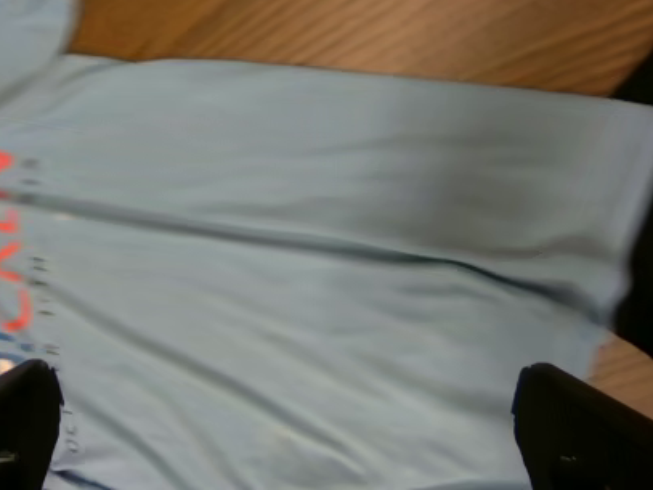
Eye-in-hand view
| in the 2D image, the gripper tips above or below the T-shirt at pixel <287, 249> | below |
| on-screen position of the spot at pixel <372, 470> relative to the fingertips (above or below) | below |
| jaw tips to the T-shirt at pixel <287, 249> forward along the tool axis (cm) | 26.2 |
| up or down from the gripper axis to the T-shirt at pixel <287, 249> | down |
